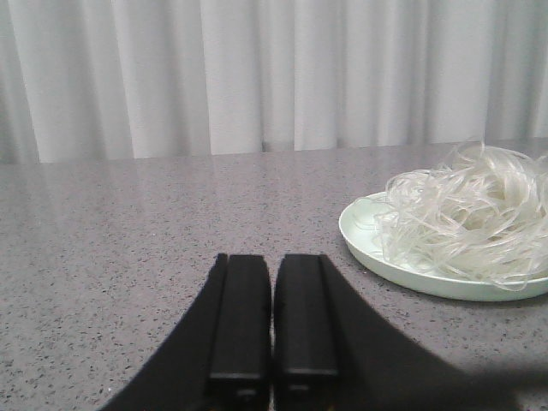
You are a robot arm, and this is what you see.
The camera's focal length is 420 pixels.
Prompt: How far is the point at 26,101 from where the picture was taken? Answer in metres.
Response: 0.714 m

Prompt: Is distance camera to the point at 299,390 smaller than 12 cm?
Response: yes

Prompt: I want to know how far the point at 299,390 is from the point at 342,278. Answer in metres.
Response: 0.031 m

